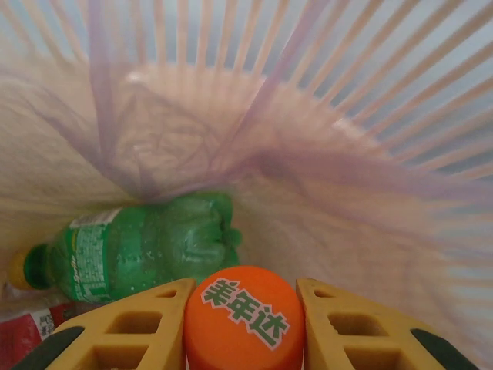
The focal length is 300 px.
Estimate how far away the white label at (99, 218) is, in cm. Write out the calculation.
True size ≈ 3.0 cm
Edge pixels: (70, 225), (116, 215)
Size in the image = √((116 - 70)² + (225 - 215)²) = 47 px
Depth = focal length · true size / size in the image = 300 · 3.0 / 47 = 19.1 cm
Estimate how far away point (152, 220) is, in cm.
18.7
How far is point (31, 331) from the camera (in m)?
0.172
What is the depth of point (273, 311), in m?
0.063
